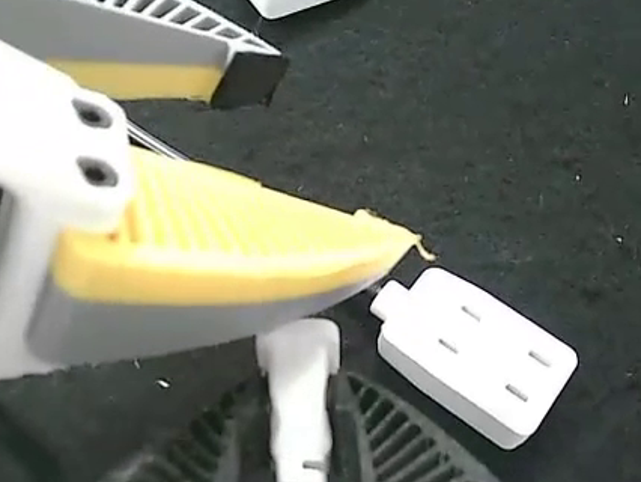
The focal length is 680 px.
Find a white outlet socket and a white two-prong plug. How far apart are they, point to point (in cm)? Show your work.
White outlet socket: pixel (477, 354), depth ~ 18.2 cm
White two-prong plug: pixel (297, 428), depth ~ 11.5 cm
Difference across the image ~ 4.3 cm
Depth difference = 18.2 - 11.5 = 6.7 cm
Distance = sqrt(difference across the image**2 + depth difference**2) = sqrt(4.3**2 + 6.7**2) = 8.0 cm
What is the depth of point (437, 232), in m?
0.223
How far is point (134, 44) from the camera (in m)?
0.128
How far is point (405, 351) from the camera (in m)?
0.184
